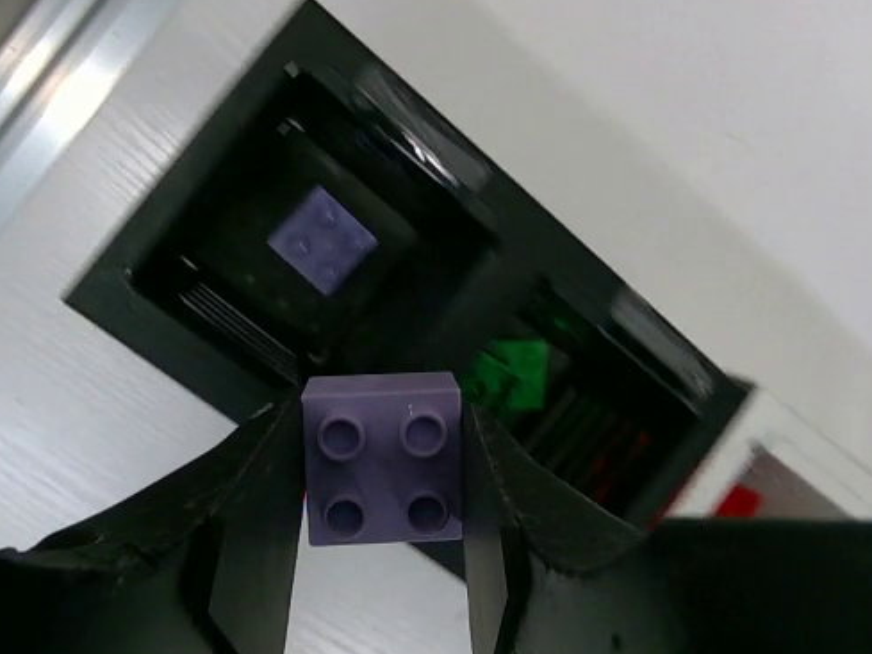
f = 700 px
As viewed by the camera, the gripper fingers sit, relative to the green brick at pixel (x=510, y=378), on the left.
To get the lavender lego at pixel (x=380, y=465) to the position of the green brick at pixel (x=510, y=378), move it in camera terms 5.1 centimeters to the right, 0.8 centimeters up and 17.0 centimeters forward.
